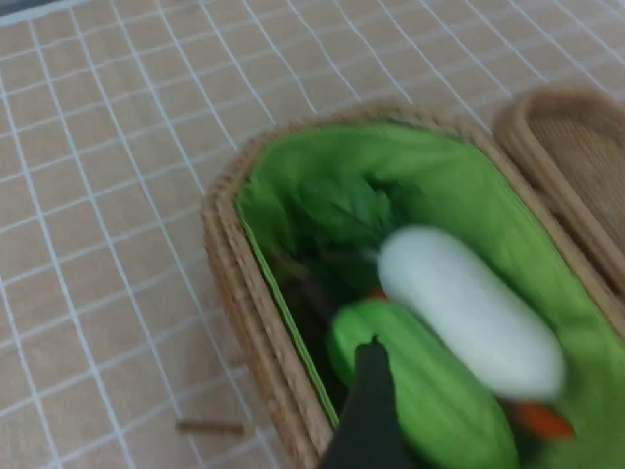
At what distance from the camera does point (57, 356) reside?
394mm

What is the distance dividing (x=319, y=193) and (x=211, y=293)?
0.397 ft

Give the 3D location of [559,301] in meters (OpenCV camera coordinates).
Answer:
(0.123, 0.034, 0.298)

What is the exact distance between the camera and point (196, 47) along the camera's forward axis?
56.8cm

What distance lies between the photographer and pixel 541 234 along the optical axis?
0.30 m

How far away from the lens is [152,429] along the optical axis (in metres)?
0.37

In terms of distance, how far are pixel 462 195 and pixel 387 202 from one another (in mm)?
46

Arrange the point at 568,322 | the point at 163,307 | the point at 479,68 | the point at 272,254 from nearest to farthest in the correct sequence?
1. the point at 568,322
2. the point at 272,254
3. the point at 163,307
4. the point at 479,68

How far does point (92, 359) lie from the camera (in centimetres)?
39.3

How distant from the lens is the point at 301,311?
0.34 meters

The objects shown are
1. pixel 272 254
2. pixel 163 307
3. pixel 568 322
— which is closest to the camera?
pixel 568 322

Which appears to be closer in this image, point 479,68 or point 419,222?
point 419,222

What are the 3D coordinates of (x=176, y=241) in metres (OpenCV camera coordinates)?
(-0.103, 0.005, 0.444)

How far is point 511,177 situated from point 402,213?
0.07m

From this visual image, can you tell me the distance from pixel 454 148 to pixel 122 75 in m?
0.35

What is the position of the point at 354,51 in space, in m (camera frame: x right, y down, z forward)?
(0.039, -0.173, 0.561)

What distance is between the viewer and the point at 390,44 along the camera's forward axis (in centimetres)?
56.6

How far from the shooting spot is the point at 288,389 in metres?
0.26

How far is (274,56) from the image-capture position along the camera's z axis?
1.835ft

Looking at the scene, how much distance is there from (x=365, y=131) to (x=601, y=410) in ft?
0.60

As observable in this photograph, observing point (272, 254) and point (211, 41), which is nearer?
point (272, 254)

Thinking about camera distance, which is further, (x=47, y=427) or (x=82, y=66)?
(x=82, y=66)

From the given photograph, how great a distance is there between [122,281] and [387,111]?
0.23 meters
